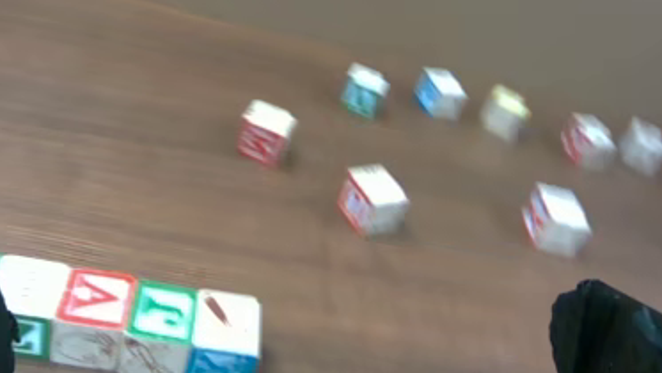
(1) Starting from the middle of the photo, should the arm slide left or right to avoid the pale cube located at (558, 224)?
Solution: left
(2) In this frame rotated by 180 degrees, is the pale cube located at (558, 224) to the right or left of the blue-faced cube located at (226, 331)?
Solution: left
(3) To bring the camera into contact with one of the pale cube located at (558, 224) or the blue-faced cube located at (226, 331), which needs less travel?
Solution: the blue-faced cube
